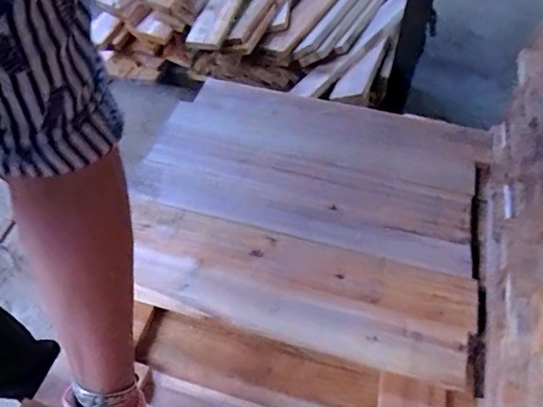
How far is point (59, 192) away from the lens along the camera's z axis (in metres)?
0.36

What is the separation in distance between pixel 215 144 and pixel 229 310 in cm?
31.2

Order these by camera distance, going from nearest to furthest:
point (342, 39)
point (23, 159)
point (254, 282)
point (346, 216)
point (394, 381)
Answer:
point (23, 159) → point (394, 381) → point (254, 282) → point (346, 216) → point (342, 39)

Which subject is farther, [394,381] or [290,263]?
[290,263]

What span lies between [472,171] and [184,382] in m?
0.57

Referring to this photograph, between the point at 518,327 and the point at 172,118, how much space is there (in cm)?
61.7

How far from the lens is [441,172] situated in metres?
0.75

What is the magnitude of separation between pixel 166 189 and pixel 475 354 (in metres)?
0.49

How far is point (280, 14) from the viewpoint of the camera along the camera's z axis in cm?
109.9

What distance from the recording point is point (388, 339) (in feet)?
1.81

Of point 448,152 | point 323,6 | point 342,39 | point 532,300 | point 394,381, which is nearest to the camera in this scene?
point 532,300

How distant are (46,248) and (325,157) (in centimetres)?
48.1

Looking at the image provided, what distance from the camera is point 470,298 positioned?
587mm

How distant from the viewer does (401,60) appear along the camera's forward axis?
3.639 feet

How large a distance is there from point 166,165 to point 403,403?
1.582 ft

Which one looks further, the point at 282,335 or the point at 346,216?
the point at 346,216

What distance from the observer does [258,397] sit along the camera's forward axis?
542mm

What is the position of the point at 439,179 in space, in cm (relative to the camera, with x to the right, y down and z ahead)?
(27.5, -3.9, 73.5)

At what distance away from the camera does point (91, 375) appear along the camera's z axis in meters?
0.38

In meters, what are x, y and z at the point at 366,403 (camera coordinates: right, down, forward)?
(0.113, 0.239, 0.535)

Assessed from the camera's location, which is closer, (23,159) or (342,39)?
(23,159)

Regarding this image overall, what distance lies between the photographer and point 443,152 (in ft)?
2.58

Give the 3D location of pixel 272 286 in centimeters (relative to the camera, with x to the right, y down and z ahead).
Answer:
(0.2, 11.0, 59.4)
